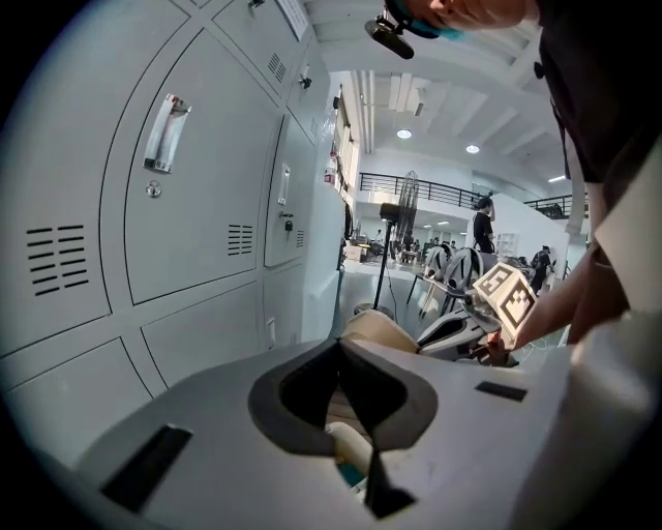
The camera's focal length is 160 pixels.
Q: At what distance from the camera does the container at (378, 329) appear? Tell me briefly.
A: 0.22 meters.
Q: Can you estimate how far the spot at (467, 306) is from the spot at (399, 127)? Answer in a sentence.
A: The distance is about 6.02 meters.
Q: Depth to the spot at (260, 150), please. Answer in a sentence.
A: The camera is 0.28 meters from the spot at (260, 150).
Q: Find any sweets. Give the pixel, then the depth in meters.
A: This photo doesn't show any sweets.
